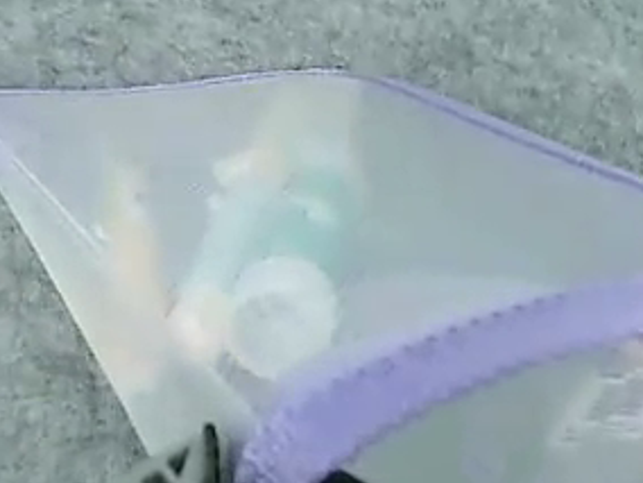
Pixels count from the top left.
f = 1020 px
**What distance is the spot at (429, 100) from the camera at? (Unit: millimeters)**
334

**Find the distance between the spot at (87, 227) and the camera. (Unit: millimeters)**
249

**What's the distance to the spot at (62, 146) from the camera position? (Unit: millimeters)**
272

**Between the spot at (354, 373) and the spot at (537, 26), which is at greater depth?**
spot at (537, 26)

**So how far away from us is the spot at (152, 78) in this picture? (Unit: millimeters)**
313

**Measure the straight-line distance from the spot at (62, 146) to the spot at (429, 100). (Unit: millimeters)**
122

**What's the range from the camera to the spot at (286, 164)? (Unit: millimeters)**
276

